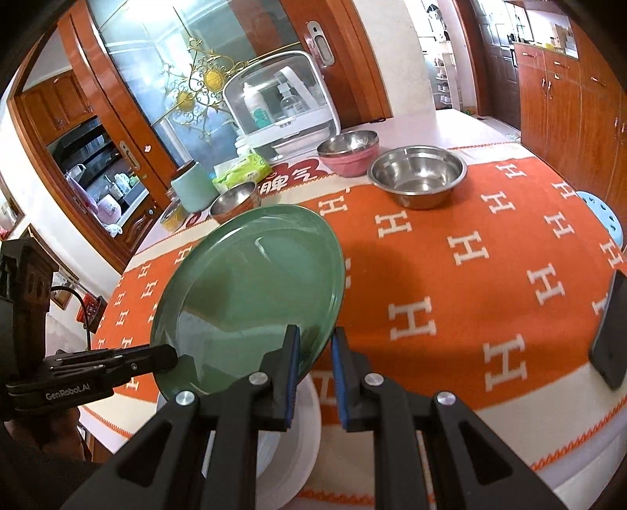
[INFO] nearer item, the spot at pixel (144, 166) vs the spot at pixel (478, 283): the spot at pixel (478, 283)
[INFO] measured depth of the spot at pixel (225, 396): 7 cm
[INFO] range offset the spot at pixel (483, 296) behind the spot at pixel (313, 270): 5 cm
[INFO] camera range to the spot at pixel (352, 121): 65 cm
